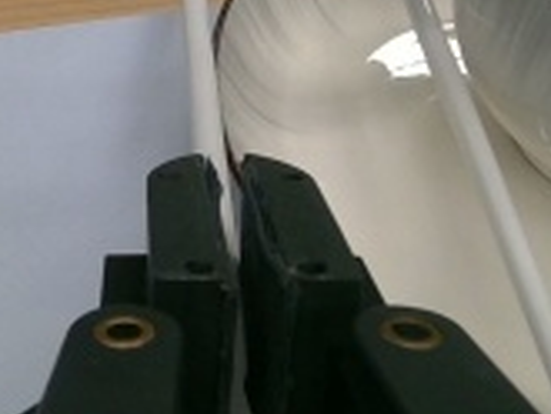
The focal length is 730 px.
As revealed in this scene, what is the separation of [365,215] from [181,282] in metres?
0.11

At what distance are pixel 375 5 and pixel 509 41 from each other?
7.5 cm

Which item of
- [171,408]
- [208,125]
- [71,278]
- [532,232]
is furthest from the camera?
[532,232]

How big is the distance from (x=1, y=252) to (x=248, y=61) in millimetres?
79

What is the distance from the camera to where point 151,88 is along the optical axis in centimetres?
21.1

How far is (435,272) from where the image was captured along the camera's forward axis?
177 millimetres

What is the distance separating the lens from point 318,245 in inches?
3.24

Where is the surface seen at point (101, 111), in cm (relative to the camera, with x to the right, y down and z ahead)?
(-5.0, -2.7, 20.2)

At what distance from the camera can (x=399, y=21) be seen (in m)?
0.22

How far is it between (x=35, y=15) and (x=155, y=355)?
0.715ft

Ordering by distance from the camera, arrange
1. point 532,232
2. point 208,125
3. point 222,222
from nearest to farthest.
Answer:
1. point 222,222
2. point 208,125
3. point 532,232

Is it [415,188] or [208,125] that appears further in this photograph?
[415,188]

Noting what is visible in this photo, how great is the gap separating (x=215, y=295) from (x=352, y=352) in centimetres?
1.5

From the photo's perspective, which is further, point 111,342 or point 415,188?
point 415,188

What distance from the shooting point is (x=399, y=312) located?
77 mm

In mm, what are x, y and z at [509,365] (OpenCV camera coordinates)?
(48, 33, 166)

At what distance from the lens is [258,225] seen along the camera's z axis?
88mm

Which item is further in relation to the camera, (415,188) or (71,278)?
(415,188)

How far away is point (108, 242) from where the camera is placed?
0.18m

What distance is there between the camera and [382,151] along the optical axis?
7.82 inches

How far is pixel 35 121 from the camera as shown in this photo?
197 millimetres

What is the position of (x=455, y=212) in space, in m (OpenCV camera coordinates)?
(0.043, 0.001, 0.190)

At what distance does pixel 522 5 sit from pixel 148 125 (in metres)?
0.10
